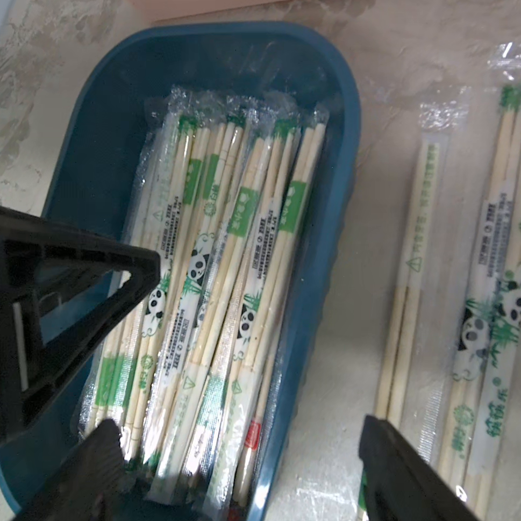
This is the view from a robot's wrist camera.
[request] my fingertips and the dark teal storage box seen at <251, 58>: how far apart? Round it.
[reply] approximately 16 cm
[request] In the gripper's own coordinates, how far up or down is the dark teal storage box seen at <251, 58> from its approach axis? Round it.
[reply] up: 8 cm
